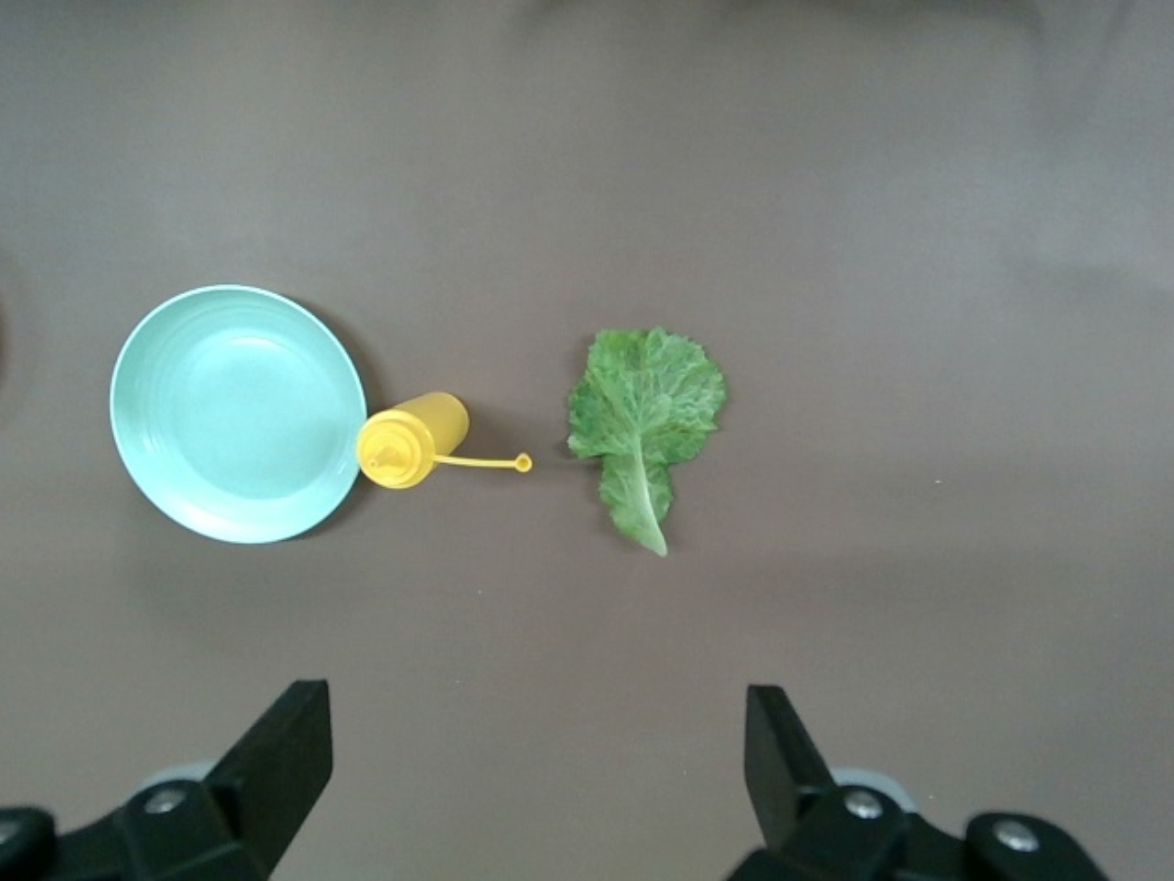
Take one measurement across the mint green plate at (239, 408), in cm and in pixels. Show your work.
Physical size ≈ 19.8 cm
Edges: (216, 539), (256, 289)
Apparent size = sqrt((256 - 216)^2 + (539 - 289)^2) = 253 px
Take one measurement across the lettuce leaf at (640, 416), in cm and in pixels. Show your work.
Physical size ≈ 13.9 cm
Edges: (606, 503), (674, 334)
Apparent size = sqrt((674 - 606)^2 + (503 - 334)^2) = 182 px
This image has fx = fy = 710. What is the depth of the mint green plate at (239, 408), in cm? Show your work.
Distance from the camera = focal length * physical size / apparent size = 710 * 19.8 / 253 = 55.6 cm
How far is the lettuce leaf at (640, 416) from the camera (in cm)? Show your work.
Distance from the camera = focal length * physical size / apparent size = 710 * 13.9 / 182 = 54.2 cm
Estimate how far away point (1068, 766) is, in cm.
60.5
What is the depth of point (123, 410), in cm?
54.0
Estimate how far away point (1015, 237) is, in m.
0.533
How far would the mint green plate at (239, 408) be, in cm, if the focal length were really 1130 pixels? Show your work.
Distance from the camera = focal length * physical size / apparent size = 1130 * 19.8 / 253 = 88.4 cm
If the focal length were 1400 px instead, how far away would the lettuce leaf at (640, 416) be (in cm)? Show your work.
Distance from the camera = focal length * physical size / apparent size = 1400 * 13.9 / 182 = 106.9 cm
